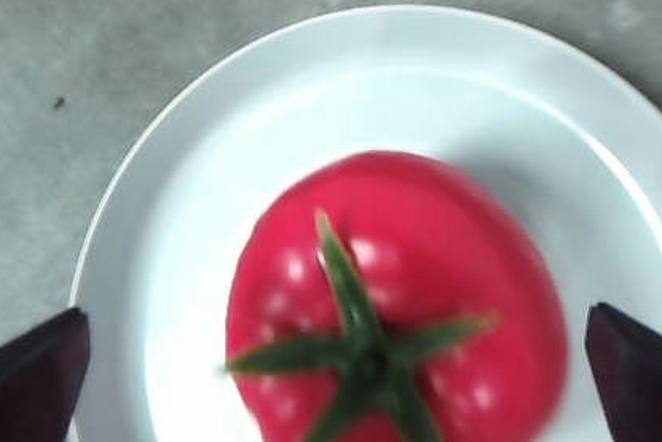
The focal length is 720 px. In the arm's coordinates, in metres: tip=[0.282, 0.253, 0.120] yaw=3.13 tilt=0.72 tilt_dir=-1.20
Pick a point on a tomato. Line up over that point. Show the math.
Tomato: at (393, 334)
Where the gripper would land: (370, 333)
Gap right in the picture ≈ 0.004 m
Gap up in the picture ≈ 0.000 m
Picture right, in the arm's axes = (cos(yaw), sin(yaw)) = (cos(3.13), sin(3.13)) = (-1.000, 0.012)
Picture up, in the arm's axes = (-sin(yaw), cos(yaw)) = (-0.012, -1.000)
Move = gap right × picture right + gap up × picture up = 0.004 × (-1.000, 0.012) + 0.000 × (-0.012, -1.000) = (-0.004, 0.000) m
New position = tip + move = (0.282, 0.253) + (-0.004, 0.000) = (0.278, 0.253) m
Distance to move = √((-0.004)² + 0.000²) = 0.004 m
Lined up before the move (within 0.02 m)? 0.004 < 0.02, so yes
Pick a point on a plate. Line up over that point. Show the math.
Plate: at (342, 78)
Where the gripper would land: (370, 333)
Gap right in the picture ≈ -0.024 m
Gap up in the picture ≈ 0.079 m
Picture right, in the arm's axes = (cos(yaw), sin(yaw)) = (cos(3.13), sin(3.13)) = (-1.000, 0.012)
Picture up, in the arm's axes = (-sin(yaw), cos(yaw)) = (-0.012, -1.000)
Move = gap right × picture right + gap up × picture up = -0.024 × (-1.000, 0.012) + 0.079 × (-0.012, -1.000) = (0.023, -0.079) m
New position = tip + move = (0.282, 0.253) + (0.023, -0.079) = (0.305, 0.174) m
Distance to move = √(0.023² + (-0.079)²) = 0.082 m
Lined up before the move (within 0.02 m)? 0.082 ≥ 0.02, so no
